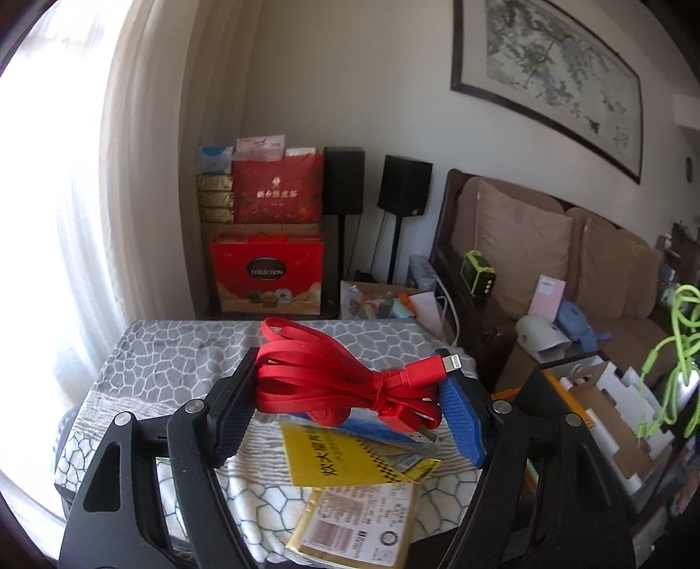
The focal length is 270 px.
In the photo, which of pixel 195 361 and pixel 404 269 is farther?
pixel 404 269

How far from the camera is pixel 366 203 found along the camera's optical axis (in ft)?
3.707

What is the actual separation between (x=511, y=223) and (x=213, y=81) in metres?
1.194

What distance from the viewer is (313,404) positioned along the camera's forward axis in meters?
0.091

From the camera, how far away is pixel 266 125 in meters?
0.987

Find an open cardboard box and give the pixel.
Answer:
(612, 420)

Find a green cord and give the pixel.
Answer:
(679, 348)

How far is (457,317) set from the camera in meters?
0.753

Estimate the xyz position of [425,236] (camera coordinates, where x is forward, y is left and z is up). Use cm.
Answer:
(122.7, -36.7, 21.6)

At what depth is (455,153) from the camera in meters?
1.053

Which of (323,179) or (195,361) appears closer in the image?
(195,361)

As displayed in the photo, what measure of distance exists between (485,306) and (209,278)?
2.780 ft

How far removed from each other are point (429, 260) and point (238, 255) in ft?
2.766

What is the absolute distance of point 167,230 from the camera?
55.2 centimetres

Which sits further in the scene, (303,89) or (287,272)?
(303,89)

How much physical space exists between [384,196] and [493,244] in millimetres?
460

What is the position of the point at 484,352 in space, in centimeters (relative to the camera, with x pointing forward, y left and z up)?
(57.9, -33.2, -16.8)

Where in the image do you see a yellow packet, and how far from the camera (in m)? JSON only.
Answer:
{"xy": [345, 463], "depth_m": 0.195}

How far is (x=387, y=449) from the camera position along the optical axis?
0.772 ft

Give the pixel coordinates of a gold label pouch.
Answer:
(363,525)

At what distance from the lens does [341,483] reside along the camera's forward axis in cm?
16.6

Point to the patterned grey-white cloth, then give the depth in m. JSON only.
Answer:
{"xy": [175, 350], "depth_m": 0.388}

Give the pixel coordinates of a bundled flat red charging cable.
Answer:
(345, 385)
